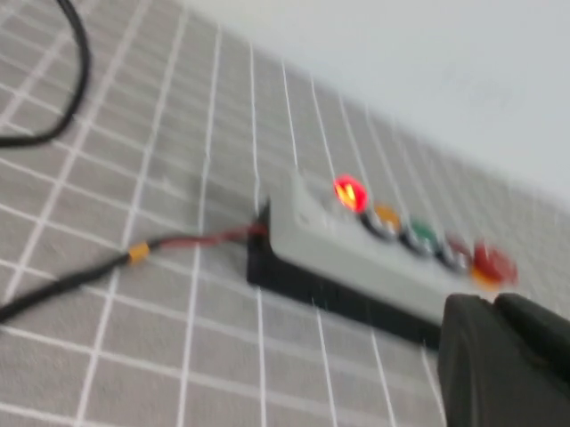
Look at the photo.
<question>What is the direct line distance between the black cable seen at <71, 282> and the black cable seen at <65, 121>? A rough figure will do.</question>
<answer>They're about 96 millimeters apart.</answer>
